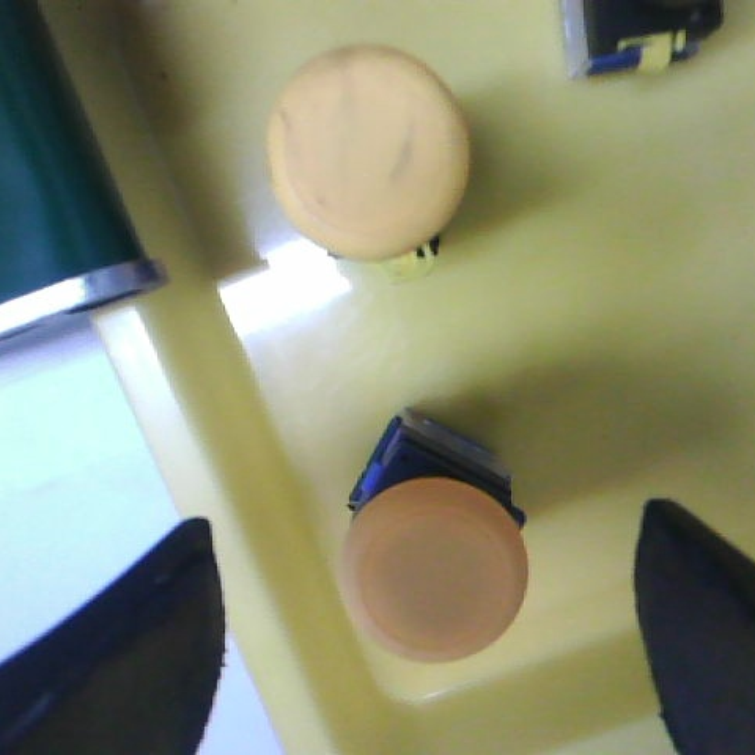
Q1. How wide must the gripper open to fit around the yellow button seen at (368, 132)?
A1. 0.038m

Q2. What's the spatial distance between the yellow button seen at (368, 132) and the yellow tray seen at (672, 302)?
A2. 0.117m

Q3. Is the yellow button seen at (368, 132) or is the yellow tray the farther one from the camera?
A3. The yellow tray

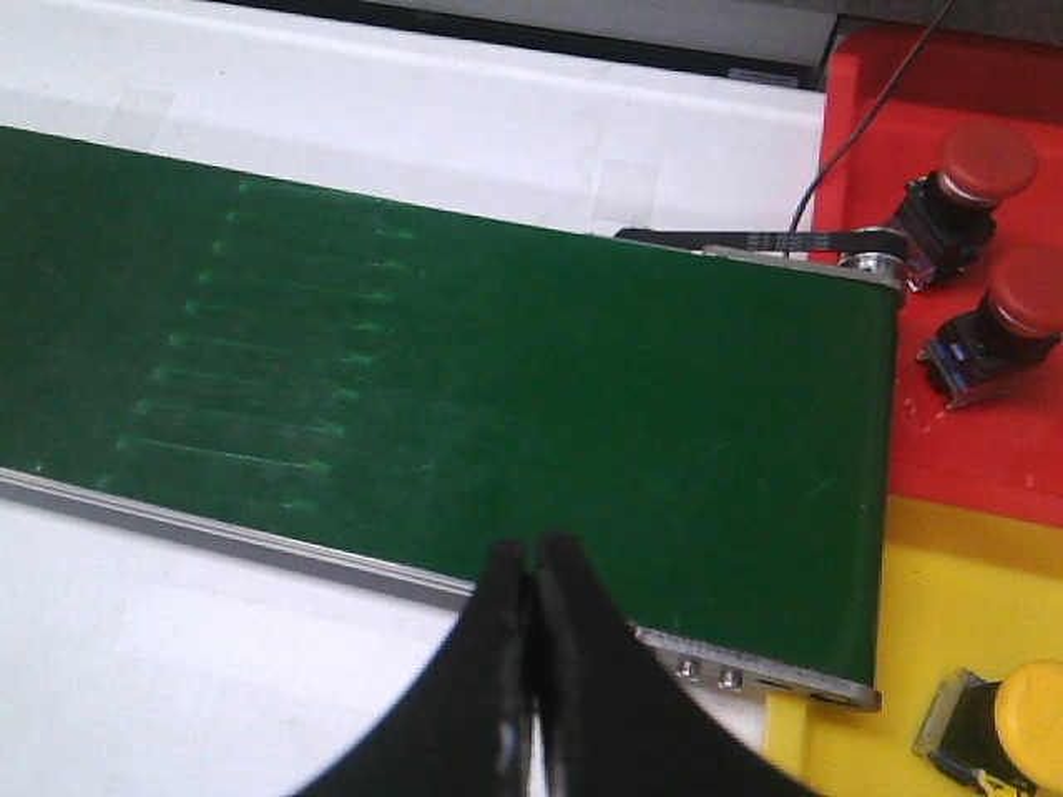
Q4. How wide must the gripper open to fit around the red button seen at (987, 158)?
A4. 0.036m

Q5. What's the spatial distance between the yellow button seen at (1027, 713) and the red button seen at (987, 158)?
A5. 0.209m

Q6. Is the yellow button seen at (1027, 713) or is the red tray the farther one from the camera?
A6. The red tray

